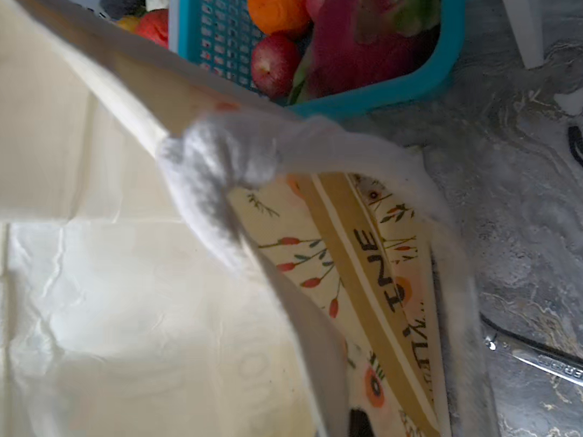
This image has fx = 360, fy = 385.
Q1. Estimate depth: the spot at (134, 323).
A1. The depth is 223mm.

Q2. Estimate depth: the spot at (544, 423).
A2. The depth is 232mm.

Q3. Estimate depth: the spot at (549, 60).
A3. The depth is 243mm.

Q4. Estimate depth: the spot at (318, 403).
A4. The depth is 68mm.

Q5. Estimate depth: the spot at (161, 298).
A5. The depth is 221mm.

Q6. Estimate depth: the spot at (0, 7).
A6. The depth is 95mm.

